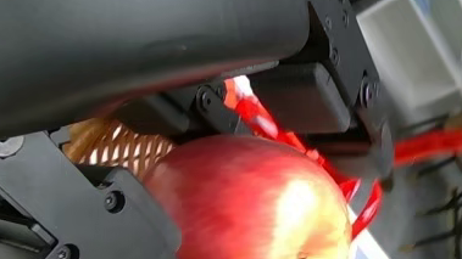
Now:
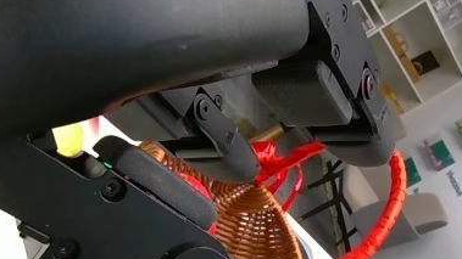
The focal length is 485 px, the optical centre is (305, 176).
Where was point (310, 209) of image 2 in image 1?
[425, 236]
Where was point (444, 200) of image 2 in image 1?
out of view
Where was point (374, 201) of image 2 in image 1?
out of view
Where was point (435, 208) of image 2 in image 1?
out of view
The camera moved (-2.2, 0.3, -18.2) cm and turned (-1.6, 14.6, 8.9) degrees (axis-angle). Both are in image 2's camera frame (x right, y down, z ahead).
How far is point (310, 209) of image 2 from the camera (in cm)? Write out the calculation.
In image 1: (425, 236)
Lens distortion: small
With the camera's turn undone = (425, 236) rotated by (1.6, -14.6, -8.9) degrees = (306, 211)
Disparity in x = 306 - 310 = -4 px, too small to triangulate
Depth by eye ≈ 342.8 cm
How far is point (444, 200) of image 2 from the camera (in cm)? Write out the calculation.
In image 1: out of view, so can't triangulate
Depth by eye ≈ 341.0 cm
